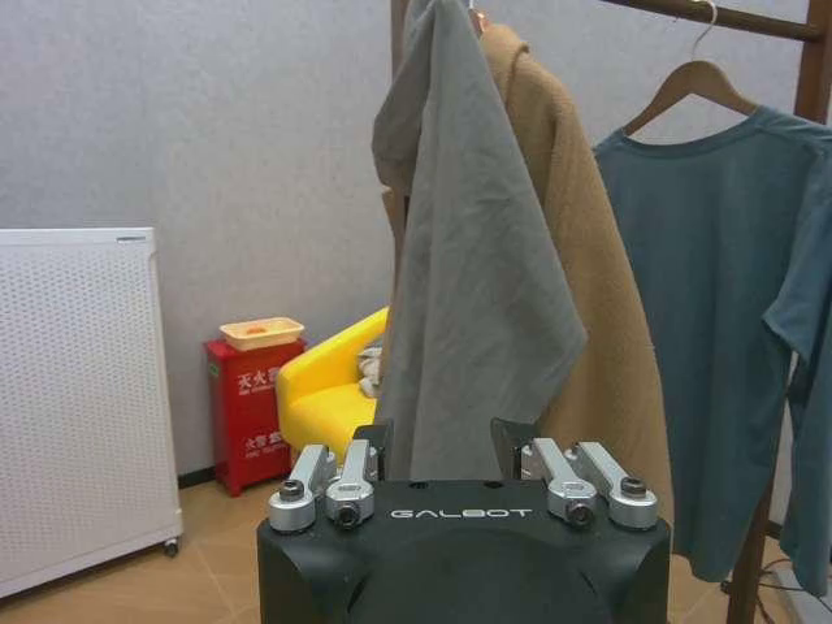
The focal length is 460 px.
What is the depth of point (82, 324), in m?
1.19
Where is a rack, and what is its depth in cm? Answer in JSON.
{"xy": [744, 601], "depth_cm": 96.1}
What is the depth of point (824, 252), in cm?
54.4
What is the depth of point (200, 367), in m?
1.65
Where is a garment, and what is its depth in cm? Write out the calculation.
Location: (723, 213)
Edges: (714, 135), (714, 580)
Apparent size = 580 - 135 = 445 px
True size ~ 65.9 cm
Depth = focal length * true size / apparent size = 460 * 65.9 / 445 = 68.1 cm
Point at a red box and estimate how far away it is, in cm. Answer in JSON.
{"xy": [250, 447], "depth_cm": 164.9}
